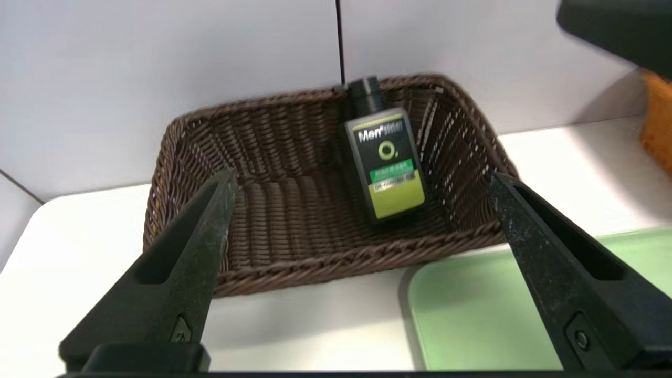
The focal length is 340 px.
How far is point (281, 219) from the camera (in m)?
0.365
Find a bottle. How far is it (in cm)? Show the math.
Position in the image: (381, 151)
Edge pixels: (362, 78), (398, 214)
Size in the image = sqrt((398 - 362)**2 + (214 - 78)**2) = 141 px
Physical size ~ 13.3 cm
Depth = focal length * physical size / size in the image = 340 * 13.3 / 141 = 32.1 cm
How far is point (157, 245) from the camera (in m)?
0.084
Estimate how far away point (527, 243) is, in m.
0.098
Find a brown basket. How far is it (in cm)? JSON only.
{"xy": [304, 239], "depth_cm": 34.8}
